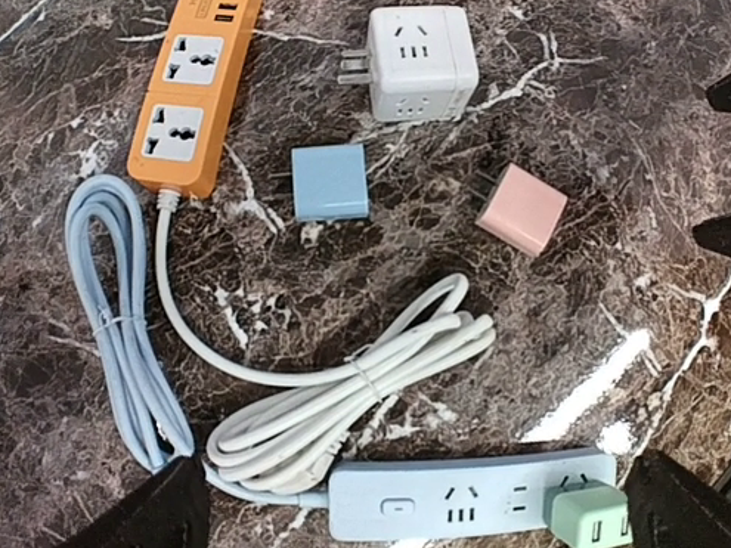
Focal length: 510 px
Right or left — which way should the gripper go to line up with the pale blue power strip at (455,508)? Right.
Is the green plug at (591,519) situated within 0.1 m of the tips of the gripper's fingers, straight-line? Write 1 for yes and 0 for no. 0
